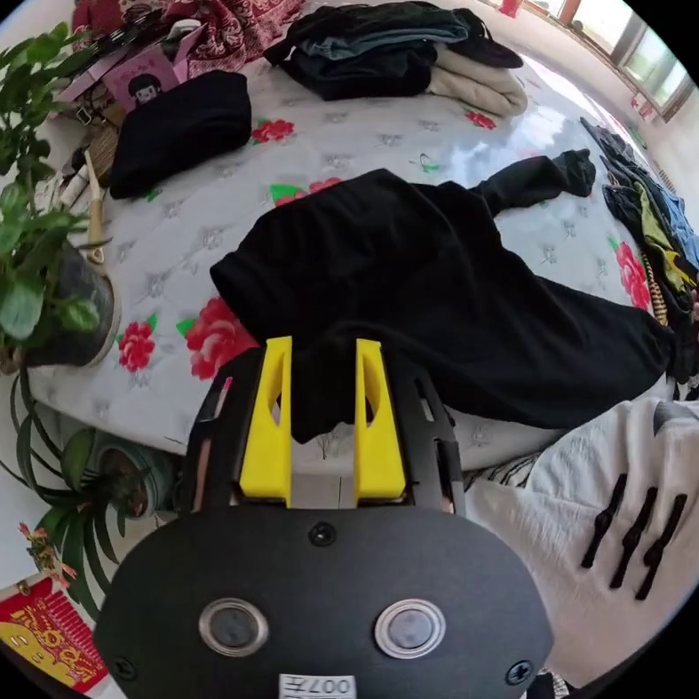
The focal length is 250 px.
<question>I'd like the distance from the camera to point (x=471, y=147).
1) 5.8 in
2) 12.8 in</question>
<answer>2</answer>
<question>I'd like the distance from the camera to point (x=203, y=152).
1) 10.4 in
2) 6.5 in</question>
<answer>1</answer>
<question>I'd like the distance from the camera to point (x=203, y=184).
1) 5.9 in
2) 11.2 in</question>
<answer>2</answer>
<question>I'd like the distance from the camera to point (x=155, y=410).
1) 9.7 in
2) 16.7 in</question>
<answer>1</answer>
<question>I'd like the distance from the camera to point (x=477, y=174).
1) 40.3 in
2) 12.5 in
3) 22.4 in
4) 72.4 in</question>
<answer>2</answer>
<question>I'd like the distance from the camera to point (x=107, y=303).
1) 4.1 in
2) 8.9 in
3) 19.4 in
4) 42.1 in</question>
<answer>2</answer>
